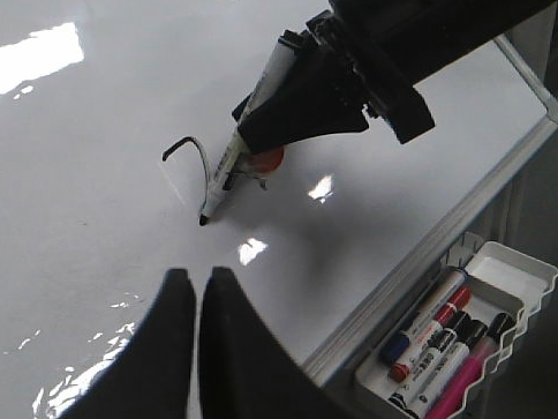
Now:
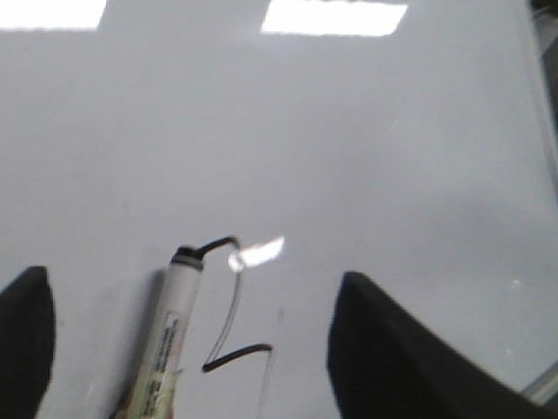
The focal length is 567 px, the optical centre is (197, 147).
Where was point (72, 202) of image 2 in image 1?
[58, 152]
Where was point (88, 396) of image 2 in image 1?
[121, 267]
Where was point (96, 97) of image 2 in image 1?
[45, 81]
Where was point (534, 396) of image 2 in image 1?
[499, 176]
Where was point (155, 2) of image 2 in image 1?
[60, 4]
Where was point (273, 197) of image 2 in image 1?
[206, 102]
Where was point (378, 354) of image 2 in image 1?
on the gripper
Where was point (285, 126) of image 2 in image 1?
[195, 50]
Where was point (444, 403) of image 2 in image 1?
on the gripper
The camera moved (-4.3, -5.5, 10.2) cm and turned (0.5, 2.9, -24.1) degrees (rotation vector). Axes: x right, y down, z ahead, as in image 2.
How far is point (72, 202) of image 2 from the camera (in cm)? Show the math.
Same point in image 1: (58, 152)
Lens distortion: small
With the camera's turn undone = (58, 152) rotated by (-0.5, -2.9, 24.1) degrees = (37, 93)
Disparity in y = 93 - 202 = -109 px
Pixels from centre = 93 - 147 = -54 px
Depth = (focal length * move down - pixels from centre * move ahead) / disparity = (567 * (-5.5) - (-54) * 10.2) / (-109) = (-3118.5 - (-550.8)) / (-109) = -2567.7 / (-109) = 23.6 cm
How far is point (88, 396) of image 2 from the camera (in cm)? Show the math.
Same point in image 1: (121, 267)
Lens distortion: small
With the camera's turn undone = (121, 267) rotated by (-0.5, -2.9, 24.1) degrees = (48, 225)
Disparity in y = 225 - 396 = -171 px
Pixels from centre = 225 - 147 = 78 px
Depth = (focal length * move down - pixels from centre * move ahead) / disparity = (567 * (-5.5) - 78 * 10.2) / (-171) = (-3118.5 - 795.6) / (-171) = -3914.1 / (-171) = 22.9 cm
